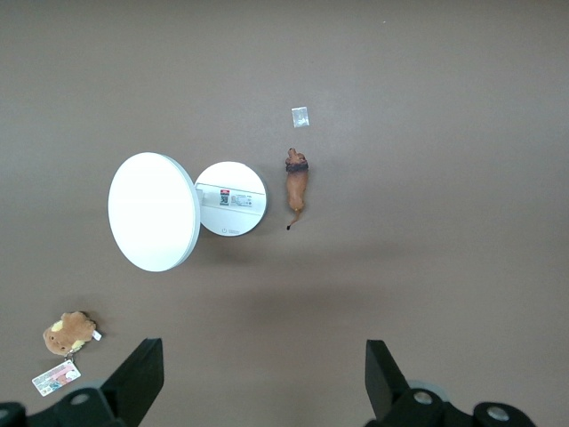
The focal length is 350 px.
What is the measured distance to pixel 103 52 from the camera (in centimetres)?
55.0

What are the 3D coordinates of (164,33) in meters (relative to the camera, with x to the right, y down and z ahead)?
(-0.194, -0.292, 0.543)

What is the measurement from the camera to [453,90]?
21.13 inches

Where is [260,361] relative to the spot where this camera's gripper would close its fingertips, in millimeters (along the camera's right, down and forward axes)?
(-37, 191, 438)

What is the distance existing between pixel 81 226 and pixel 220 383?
0.366 meters

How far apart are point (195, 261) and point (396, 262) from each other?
0.338 meters

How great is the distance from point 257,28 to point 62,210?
1.456 ft

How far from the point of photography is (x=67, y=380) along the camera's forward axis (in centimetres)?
61.0

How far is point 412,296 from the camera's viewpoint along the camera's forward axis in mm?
578

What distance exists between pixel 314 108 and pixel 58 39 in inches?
16.82

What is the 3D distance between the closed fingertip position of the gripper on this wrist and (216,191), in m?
0.404

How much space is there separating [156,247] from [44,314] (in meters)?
0.430

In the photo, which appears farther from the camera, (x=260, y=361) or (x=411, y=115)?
(x=260, y=361)

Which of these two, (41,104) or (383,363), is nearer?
(383,363)

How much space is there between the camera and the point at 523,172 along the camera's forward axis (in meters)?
0.547

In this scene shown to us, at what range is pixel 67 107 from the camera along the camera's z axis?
0.563 m

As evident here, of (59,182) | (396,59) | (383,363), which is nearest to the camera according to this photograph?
(383,363)

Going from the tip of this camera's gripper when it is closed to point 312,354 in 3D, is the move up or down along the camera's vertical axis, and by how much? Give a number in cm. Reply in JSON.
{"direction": "down", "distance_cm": 17.6}

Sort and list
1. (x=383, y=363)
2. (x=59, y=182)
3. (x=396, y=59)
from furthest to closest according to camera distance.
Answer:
(x=59, y=182), (x=396, y=59), (x=383, y=363)

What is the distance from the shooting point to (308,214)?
0.569 metres

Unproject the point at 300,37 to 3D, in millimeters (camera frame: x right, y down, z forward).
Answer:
(20, -281, 536)

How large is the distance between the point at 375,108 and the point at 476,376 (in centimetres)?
48.8

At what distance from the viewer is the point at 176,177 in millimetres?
316

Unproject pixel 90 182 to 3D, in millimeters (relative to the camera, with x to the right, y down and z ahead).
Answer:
(-332, -58, 576)

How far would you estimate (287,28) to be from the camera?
53.5cm

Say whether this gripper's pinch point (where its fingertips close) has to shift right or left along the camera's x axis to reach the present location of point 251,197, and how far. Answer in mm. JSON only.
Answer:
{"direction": "left", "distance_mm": 46}

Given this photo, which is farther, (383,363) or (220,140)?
(220,140)
